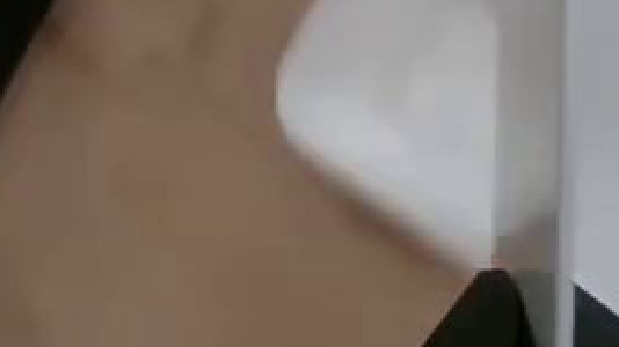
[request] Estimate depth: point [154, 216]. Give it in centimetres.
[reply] 44.5
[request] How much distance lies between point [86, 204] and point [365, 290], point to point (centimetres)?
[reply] 19.2
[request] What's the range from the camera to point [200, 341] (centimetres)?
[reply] 41.9
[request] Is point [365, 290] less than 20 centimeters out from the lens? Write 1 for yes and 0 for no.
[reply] 0
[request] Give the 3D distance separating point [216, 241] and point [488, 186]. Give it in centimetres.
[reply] 15.6
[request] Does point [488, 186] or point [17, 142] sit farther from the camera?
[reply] point [17, 142]
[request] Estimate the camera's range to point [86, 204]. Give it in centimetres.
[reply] 47.4
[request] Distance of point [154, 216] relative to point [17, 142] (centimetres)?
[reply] 12.4
